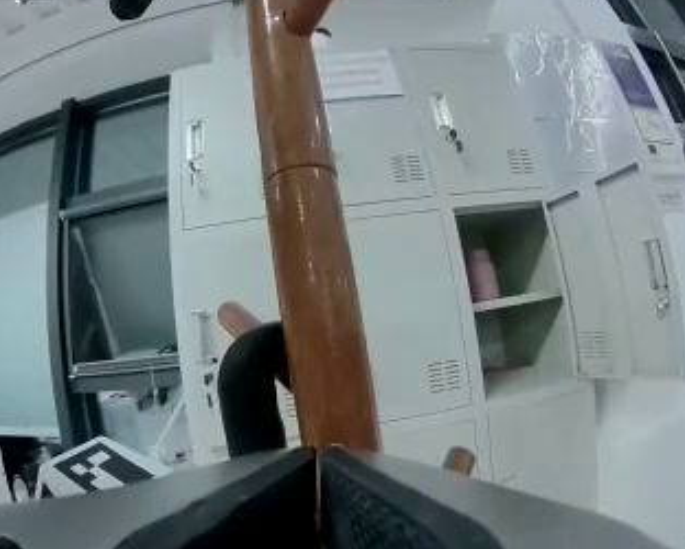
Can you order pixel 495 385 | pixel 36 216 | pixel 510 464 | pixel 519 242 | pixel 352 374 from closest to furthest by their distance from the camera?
pixel 352 374
pixel 510 464
pixel 495 385
pixel 519 242
pixel 36 216

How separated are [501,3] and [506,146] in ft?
4.748

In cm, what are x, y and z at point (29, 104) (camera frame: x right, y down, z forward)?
(-179.9, -101.6, 133.6)

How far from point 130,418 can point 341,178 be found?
154.0 centimetres

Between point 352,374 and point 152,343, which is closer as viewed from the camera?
point 352,374

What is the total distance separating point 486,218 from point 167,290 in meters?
1.400

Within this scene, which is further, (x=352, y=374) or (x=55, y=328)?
(x=55, y=328)

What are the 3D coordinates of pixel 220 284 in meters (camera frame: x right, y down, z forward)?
(-0.245, 0.019, 0.639)

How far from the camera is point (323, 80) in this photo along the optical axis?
0.737 m

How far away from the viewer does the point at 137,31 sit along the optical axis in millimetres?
1238

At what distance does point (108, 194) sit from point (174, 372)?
91.1 cm

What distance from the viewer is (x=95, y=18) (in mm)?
1160

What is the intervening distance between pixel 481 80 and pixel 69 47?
1906 mm

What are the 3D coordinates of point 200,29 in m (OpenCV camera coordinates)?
(-0.667, -1.199, 1.317)

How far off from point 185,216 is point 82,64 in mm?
1509

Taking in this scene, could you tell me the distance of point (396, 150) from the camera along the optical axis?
2.359 feet

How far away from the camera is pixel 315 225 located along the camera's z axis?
131 mm

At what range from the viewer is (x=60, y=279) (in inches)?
50.18

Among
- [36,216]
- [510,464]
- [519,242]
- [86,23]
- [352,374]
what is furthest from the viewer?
[36,216]

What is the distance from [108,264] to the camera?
1.437 m

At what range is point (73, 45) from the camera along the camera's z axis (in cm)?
118.0

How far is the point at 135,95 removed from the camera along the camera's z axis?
1.550 meters
